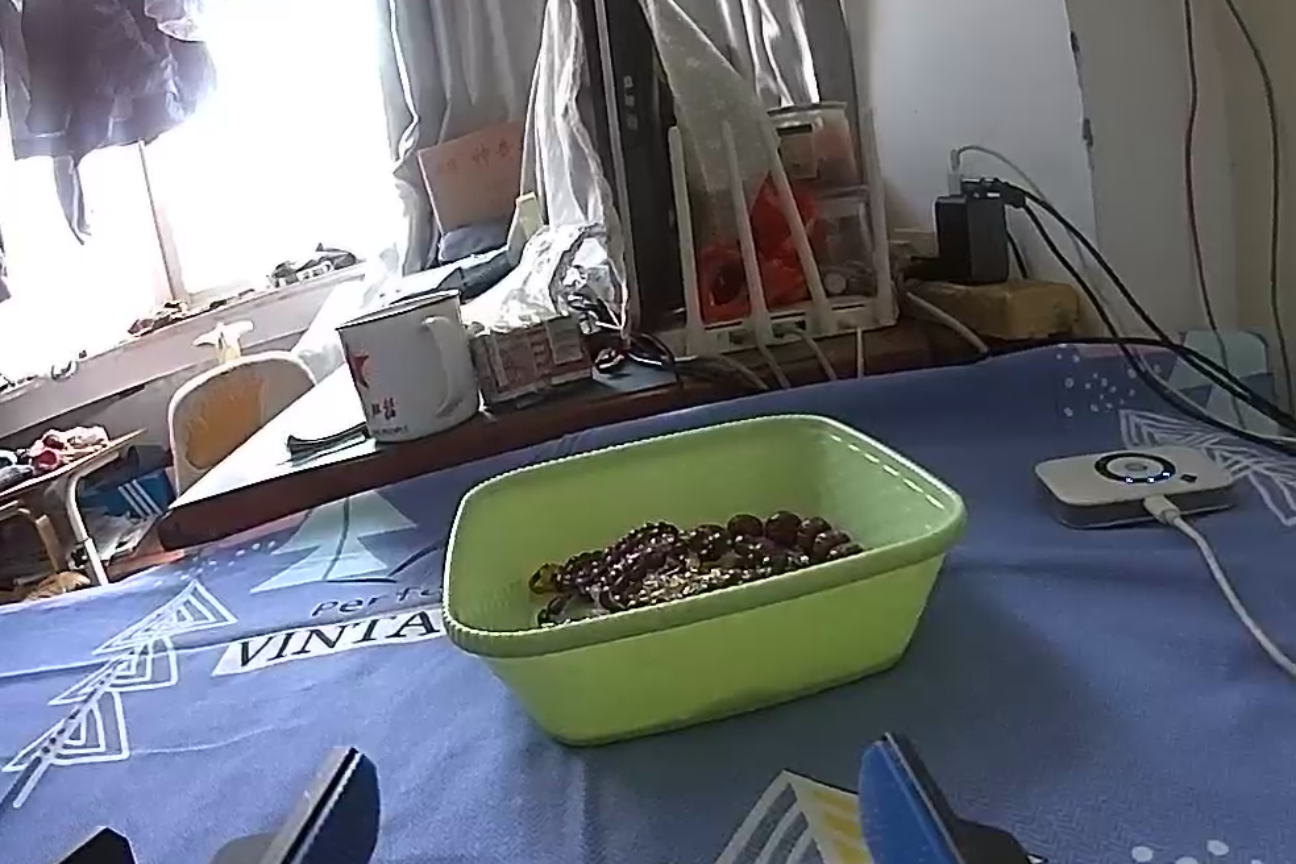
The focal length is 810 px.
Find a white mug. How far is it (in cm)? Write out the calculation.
Position in the image: (407, 356)
Endpoints: (396, 304), (432, 434)
Apparent size = sqrt((432 - 396)^2 + (434 - 304)^2) = 135 px
Actual size: about 9.1 cm
Depth = focal length * actual size / apparent size = 810 * 9.1 / 135 = 54.6 cm
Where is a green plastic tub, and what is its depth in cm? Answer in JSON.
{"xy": [765, 642], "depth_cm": 24.2}
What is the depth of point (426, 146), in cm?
157.3
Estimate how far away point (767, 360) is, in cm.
53.2
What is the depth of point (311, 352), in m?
1.426
